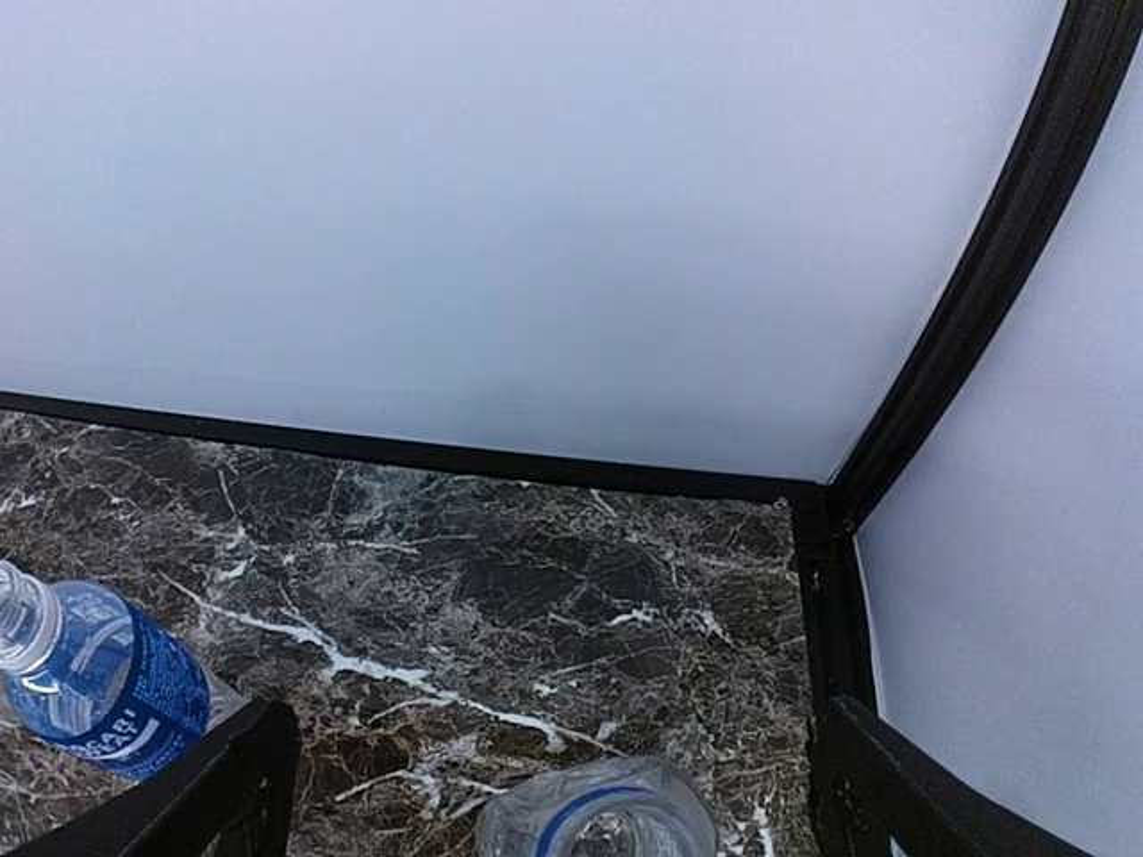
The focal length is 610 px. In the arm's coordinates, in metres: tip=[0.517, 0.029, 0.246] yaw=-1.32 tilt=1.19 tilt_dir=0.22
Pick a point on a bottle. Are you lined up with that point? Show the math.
Bottle: at (100, 682)
Spot straight below the gripper: (527, 837)
Error right in the image ~ -0.142 m
Error up in the image ~ 0.015 m
Image right, in the arm's axes = (cos(yaw), sin(yaw)) = (cos(-1.32), sin(-1.32)) = (0.248, -0.969)
Image up, in the arm's axes = (-sin(yaw), cos(yaw)) = (0.969, 0.248)
Move = error right * image right + error up * image up = -0.142 * (0.248, -0.969) + 0.015 * (0.969, 0.248) = (-0.021, 0.141) m
New position = tip + move = (0.517, 0.029) + (-0.021, 0.141) = (0.496, 0.170) m
Length of the move = sqrt((-0.021)**2 + 0.141**2) = 0.143 m
Lined up (within 0.02 m)? 0.143 >= 0.02, so no
